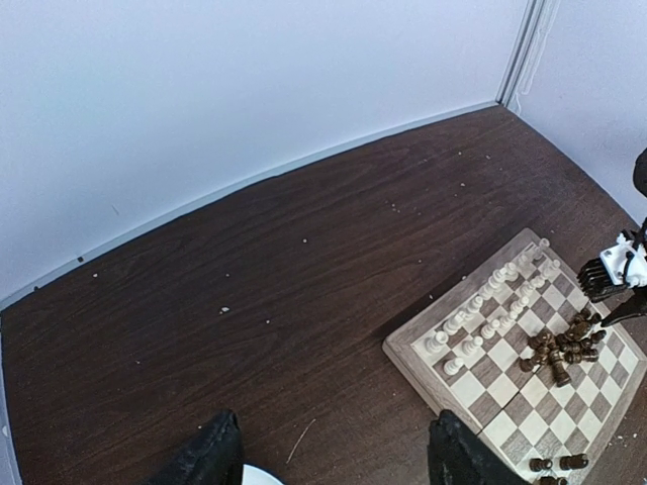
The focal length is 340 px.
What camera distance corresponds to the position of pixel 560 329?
356 millimetres

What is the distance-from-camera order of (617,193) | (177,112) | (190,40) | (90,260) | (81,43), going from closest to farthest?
(81,43)
(190,40)
(177,112)
(90,260)
(617,193)

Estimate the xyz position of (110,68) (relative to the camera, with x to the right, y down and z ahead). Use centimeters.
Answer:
(-25.2, -21.0, 29.3)

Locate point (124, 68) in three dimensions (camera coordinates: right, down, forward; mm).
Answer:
(-239, -212, 303)

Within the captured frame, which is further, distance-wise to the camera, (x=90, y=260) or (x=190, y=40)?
(x=90, y=260)

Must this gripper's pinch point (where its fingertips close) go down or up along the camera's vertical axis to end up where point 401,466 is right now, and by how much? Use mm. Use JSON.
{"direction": "down", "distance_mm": 165}

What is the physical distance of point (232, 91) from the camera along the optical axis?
409 millimetres

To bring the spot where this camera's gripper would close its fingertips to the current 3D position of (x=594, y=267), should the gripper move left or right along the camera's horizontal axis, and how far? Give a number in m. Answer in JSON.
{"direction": "right", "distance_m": 0.247}

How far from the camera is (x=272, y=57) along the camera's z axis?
15.79 inches

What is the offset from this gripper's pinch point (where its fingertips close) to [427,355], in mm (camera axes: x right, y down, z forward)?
(99, 56, 249)

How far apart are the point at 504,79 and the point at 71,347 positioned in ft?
3.322

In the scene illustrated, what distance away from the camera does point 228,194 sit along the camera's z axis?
499 mm

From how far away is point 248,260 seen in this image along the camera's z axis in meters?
0.433

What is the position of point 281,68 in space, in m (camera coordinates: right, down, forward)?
(-0.071, -0.255, 0.422)

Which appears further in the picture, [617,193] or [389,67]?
[617,193]

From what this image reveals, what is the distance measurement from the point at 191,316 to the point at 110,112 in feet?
0.892

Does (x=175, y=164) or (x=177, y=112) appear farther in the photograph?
(x=175, y=164)

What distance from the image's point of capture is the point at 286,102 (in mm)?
469

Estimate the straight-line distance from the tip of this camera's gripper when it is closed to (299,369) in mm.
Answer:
275

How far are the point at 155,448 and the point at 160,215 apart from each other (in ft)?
1.109

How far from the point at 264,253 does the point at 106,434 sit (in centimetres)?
30.5

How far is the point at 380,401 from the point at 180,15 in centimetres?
48.3

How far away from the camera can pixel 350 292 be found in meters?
0.411

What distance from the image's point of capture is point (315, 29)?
400mm

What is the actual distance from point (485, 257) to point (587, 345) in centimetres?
18.8

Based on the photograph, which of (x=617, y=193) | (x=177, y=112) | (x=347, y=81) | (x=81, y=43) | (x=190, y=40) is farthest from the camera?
(x=617, y=193)

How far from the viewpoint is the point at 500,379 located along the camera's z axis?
324mm
